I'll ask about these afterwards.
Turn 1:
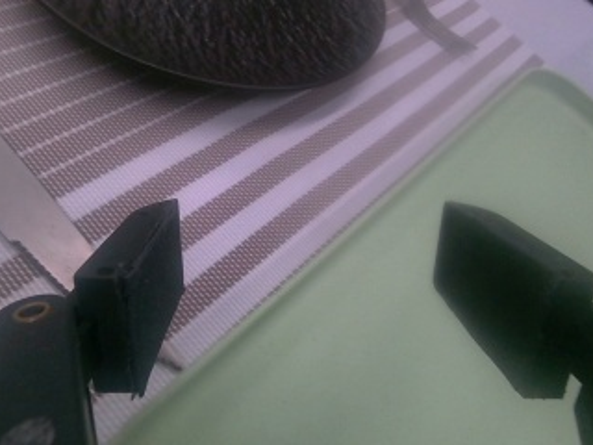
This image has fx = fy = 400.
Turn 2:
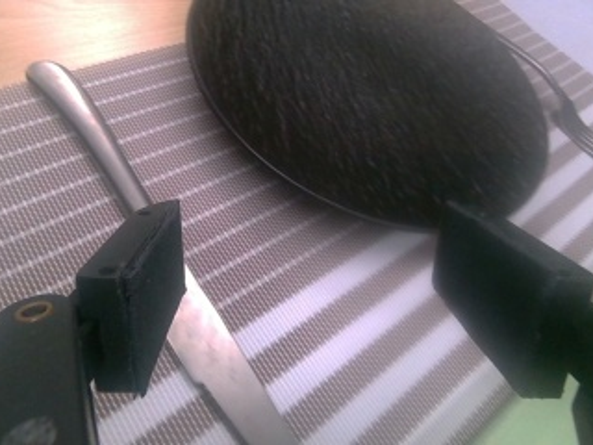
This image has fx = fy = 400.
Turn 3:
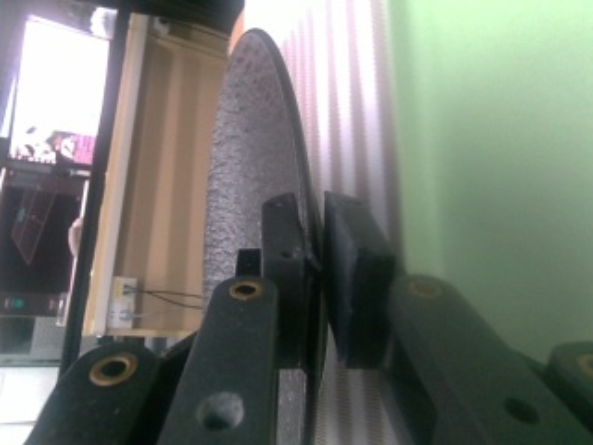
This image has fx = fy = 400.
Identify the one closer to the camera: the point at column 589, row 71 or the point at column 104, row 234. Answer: The point at column 589, row 71.
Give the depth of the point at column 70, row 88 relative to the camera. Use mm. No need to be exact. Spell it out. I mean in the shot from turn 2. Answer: One hundred seventy-eight millimetres.
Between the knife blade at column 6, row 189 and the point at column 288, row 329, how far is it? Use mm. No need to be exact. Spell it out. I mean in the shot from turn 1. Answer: One hundred sixteen millimetres.
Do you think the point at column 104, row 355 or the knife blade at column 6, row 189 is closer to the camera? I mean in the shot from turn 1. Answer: The point at column 104, row 355.
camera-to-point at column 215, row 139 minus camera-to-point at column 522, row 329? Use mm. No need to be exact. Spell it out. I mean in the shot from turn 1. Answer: One hundred two millimetres.
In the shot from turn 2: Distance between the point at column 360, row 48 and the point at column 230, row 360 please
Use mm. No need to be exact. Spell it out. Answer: One hundred ninety-eight millimetres.
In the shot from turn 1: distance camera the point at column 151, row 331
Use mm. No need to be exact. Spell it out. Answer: Eighty millimetres.
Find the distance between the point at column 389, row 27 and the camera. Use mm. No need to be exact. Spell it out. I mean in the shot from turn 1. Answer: Two hundred seventy-eight millimetres.
